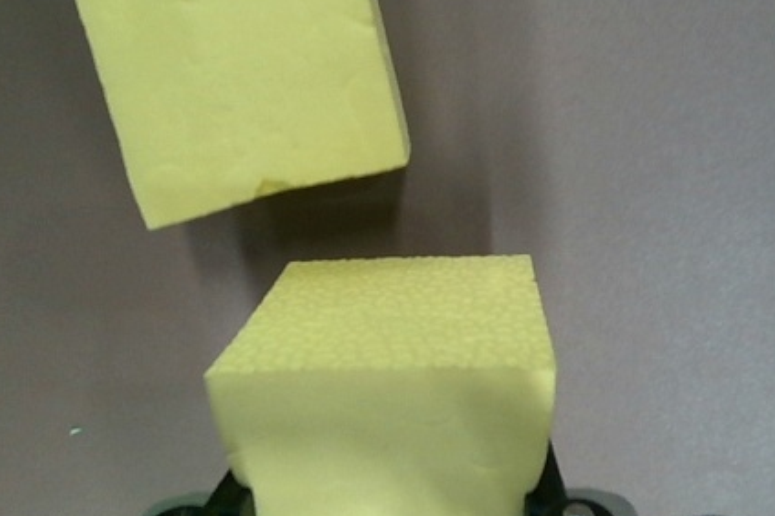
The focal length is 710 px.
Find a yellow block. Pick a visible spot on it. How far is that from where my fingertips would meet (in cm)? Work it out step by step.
Where the fingertips would meet: pixel (401, 449), depth ≈ 16.4 cm
Yellow block: pixel (231, 13), depth ≈ 14.8 cm
Ahead = object depth − fingertip depth = 14.8 − 16.4 = -1.6 cm
Right of the fingertips ≈ -3.5 cm
Down from the fingertips ≈ -9.7 cm
Straight-line distance = √(ahead² + right² + down²) = √((-1.6)² + (-3.5)² + (-9.7)²) = 10.4 cm
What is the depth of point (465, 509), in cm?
12.5
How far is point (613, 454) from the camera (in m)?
0.217
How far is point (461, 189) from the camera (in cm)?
21.0
